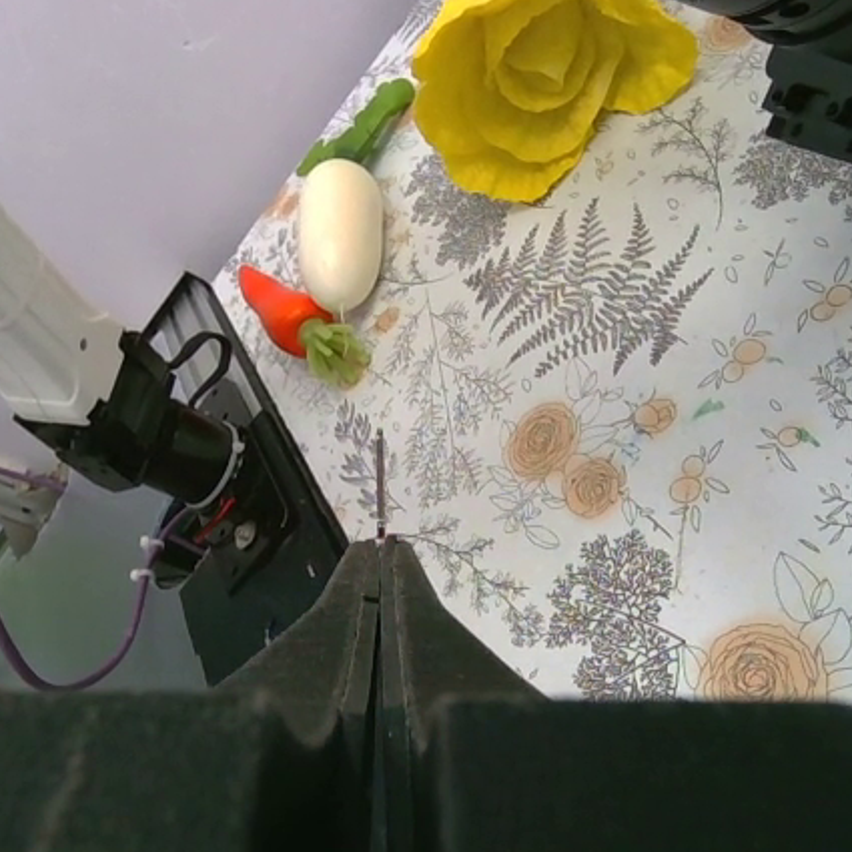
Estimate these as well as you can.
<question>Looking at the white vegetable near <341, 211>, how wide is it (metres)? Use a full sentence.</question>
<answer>The breadth of the white vegetable near <341, 211> is about 0.055 meters.</answer>
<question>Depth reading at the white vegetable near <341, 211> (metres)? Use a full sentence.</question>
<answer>The depth of the white vegetable near <341, 211> is 0.514 meters.</answer>
